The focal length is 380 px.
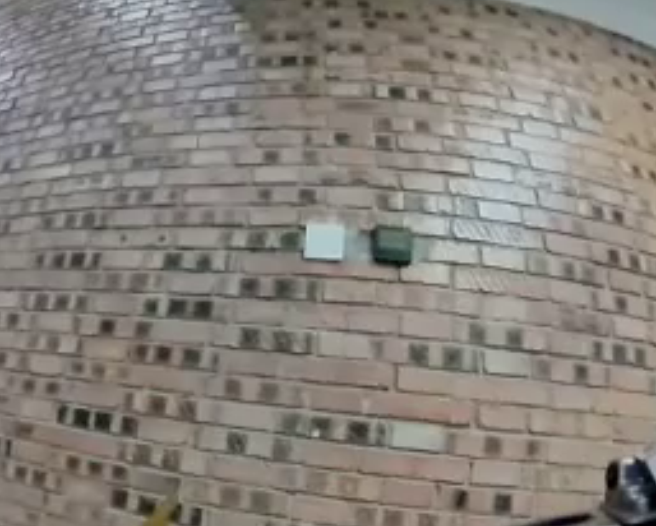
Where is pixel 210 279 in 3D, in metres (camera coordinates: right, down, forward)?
(-0.268, 0.032, 0.882)

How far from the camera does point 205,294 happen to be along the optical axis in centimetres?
86.5

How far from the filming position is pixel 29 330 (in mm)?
788

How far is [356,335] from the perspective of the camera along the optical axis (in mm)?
857

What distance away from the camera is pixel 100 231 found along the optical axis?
917 mm

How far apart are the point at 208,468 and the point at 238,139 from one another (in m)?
0.844

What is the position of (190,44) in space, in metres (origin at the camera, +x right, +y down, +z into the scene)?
(-0.395, -0.741, 1.206)

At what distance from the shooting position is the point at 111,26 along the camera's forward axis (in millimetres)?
1265

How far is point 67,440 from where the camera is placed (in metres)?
0.688

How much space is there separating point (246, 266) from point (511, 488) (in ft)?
2.531

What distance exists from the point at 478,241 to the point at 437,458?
0.506 metres

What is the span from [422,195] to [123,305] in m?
0.777

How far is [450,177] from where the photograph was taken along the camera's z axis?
104.4cm

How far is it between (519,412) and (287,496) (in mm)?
541

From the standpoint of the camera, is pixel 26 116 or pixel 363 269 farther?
pixel 26 116

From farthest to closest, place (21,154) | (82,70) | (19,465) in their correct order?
1. (82,70)
2. (21,154)
3. (19,465)

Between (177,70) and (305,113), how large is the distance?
17.44 inches

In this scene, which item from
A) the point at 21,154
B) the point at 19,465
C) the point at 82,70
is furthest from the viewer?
the point at 82,70

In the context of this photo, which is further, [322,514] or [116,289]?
[116,289]

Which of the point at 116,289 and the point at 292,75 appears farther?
the point at 292,75

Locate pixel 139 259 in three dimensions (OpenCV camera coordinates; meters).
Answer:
(-0.458, -0.027, 0.891)

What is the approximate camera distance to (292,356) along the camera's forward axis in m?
0.826

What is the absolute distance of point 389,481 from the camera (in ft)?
2.430
